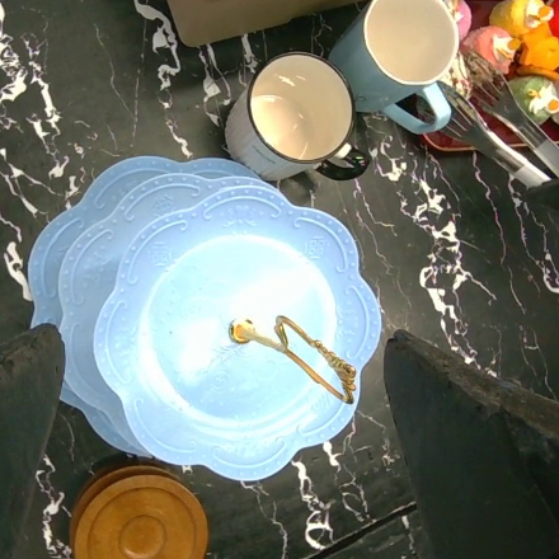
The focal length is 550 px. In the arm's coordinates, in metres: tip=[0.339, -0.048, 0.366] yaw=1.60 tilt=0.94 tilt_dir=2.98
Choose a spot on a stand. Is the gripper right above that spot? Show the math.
Stand: pixel (222, 353)
Where the gripper would land: (160, 312)
Gap right in the picture ≈ 0.035 m
Gap up in the picture ≈ -0.024 m
Picture right, in the arm's axes = (cos(yaw), sin(yaw)) = (cos(1.60), sin(1.60)) = (-0.029, 1.000)
Picture up, in the arm's axes = (-sin(yaw), cos(yaw)) = (-1.000, -0.029)
Move = gap right · picture right + gap up · picture up = 0.035 · (-0.029, 1.000) + (-0.024) · (-1.000, -0.029) = (0.023, 0.036) m
New position = tip + move = (0.339, -0.048) + (0.023, 0.036) = (0.362, -0.012) m
Distance to move = √(0.023² + 0.036²) = 0.043 m
Lined up (within 0.02 m)? 0.043 ≥ 0.02, so no
